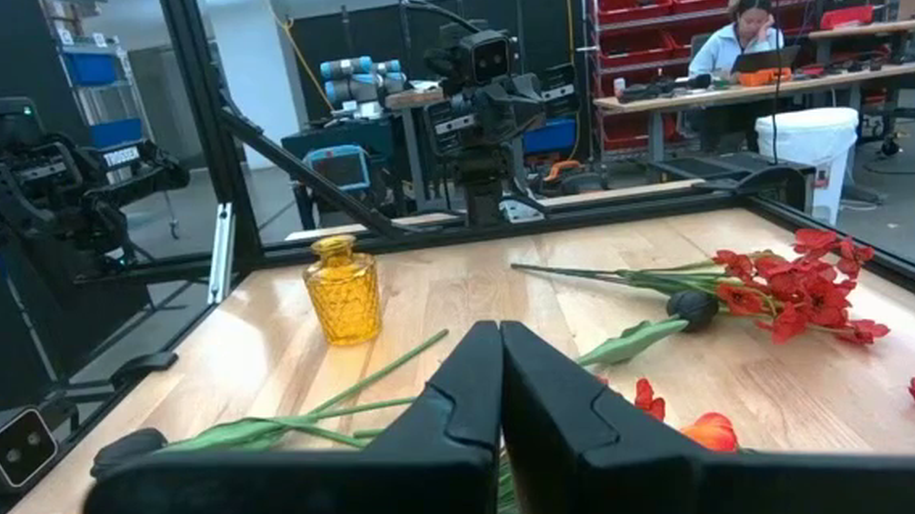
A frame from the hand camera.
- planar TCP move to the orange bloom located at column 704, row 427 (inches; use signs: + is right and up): (5, -6)
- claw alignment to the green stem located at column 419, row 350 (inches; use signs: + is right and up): (-2, -8)
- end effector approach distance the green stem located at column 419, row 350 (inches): 13
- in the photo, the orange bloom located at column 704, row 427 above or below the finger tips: below
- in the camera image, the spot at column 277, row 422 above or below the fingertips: below
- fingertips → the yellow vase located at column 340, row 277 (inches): 16
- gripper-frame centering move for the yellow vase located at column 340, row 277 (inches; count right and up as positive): (-5, -6)
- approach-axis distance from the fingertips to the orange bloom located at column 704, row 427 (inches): 6
